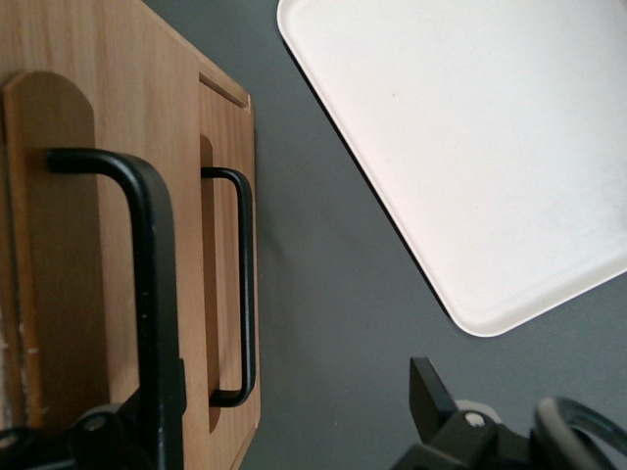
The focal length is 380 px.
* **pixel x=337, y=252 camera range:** 378 millimetres
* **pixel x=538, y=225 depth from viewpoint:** 349 millimetres
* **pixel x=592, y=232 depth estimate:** 344 millimetres
